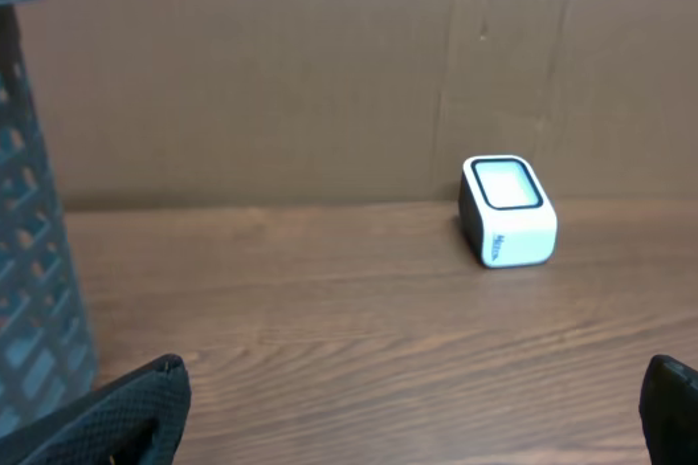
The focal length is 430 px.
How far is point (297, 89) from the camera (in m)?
0.530
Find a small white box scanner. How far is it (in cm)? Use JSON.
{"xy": [507, 217], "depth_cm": 47.6}
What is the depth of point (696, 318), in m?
0.444
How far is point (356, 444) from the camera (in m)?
0.306
